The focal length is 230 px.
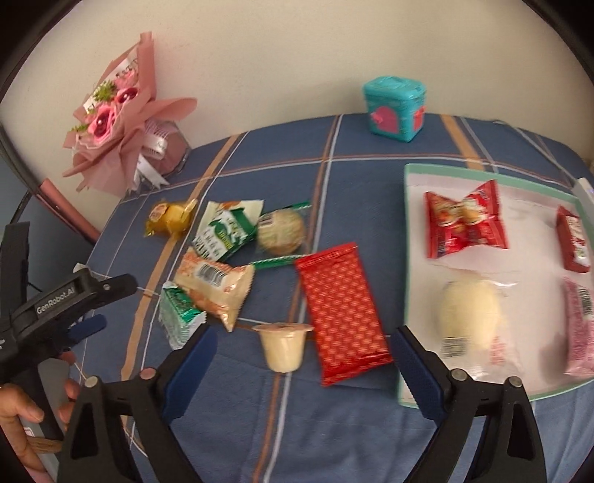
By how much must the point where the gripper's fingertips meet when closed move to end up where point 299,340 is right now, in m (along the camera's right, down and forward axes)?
(-0.002, 0.024, 0.040)

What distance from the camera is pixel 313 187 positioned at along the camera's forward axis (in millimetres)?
276

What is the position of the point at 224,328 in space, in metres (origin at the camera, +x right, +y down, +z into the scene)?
(-0.079, 0.069, 0.219)

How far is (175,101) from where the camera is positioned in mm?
283

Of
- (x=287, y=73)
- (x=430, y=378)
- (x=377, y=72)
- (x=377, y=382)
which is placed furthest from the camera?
(x=287, y=73)

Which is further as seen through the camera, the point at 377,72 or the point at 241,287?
the point at 377,72

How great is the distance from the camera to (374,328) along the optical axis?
169 millimetres

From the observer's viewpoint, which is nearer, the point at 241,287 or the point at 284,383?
the point at 284,383

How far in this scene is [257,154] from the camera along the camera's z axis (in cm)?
36.2

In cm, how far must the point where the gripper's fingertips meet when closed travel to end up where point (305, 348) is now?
6.9

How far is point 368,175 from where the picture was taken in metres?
0.262

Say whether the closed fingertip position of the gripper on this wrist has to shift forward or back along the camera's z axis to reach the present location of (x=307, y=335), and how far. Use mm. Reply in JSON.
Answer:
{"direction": "forward", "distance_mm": 63}

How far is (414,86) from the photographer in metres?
0.217

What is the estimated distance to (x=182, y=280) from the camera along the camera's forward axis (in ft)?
0.734

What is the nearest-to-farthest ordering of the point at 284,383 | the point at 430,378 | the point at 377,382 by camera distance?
the point at 430,378 → the point at 377,382 → the point at 284,383

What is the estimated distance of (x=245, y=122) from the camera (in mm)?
417

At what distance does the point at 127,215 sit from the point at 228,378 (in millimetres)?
496

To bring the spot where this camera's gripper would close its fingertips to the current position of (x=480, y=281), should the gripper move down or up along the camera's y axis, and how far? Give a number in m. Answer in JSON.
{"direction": "up", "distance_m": 0.022}

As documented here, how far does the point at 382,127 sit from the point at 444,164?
11.2 cm

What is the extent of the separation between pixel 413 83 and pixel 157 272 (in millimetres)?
467

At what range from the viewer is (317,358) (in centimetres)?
18.0

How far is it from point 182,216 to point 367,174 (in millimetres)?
259

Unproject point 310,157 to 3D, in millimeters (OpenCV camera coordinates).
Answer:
(14, -152, 311)

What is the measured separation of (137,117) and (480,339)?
51.2cm

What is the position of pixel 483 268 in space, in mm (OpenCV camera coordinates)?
(172, 7, 165)

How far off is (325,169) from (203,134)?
36.4cm

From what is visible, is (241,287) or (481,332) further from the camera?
(241,287)
